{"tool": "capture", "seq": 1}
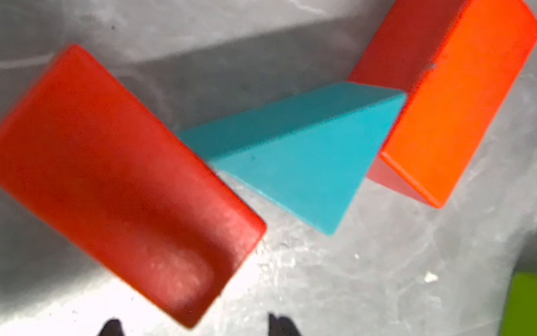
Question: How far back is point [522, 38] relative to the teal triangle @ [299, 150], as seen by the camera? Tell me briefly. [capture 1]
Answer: by 2.5 cm

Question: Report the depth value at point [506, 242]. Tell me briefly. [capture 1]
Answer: I'd say 19.6 cm.

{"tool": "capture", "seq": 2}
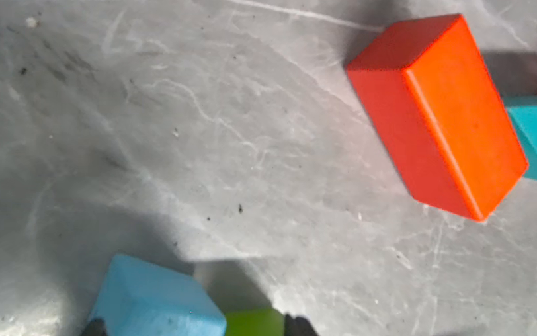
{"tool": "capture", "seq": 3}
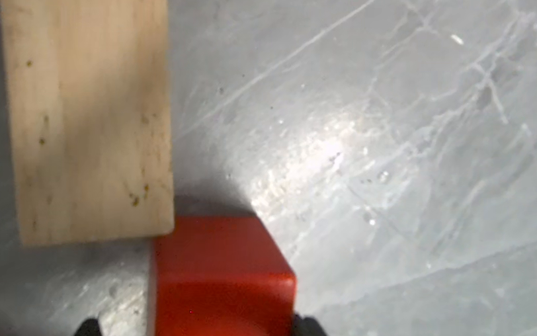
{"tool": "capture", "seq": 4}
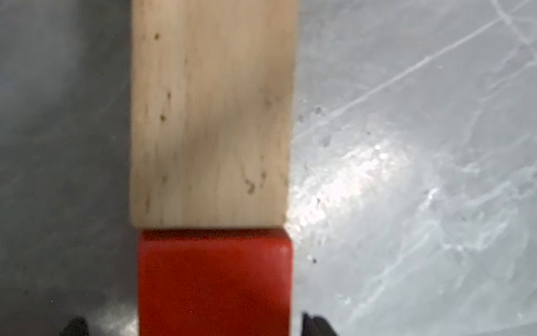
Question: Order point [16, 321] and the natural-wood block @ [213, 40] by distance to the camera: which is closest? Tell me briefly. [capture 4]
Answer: The natural-wood block @ [213, 40] is in front.

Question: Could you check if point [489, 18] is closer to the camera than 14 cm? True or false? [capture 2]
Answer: False

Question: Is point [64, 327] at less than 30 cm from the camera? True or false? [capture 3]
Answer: True

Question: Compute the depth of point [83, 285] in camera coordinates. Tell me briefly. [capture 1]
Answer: About 12.1 cm.

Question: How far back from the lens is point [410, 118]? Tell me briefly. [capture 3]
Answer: 12.9 cm or so.

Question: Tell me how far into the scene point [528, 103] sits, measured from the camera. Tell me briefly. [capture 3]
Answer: About 13.8 cm.

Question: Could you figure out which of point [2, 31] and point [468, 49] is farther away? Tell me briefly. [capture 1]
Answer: Point [468, 49] is further.

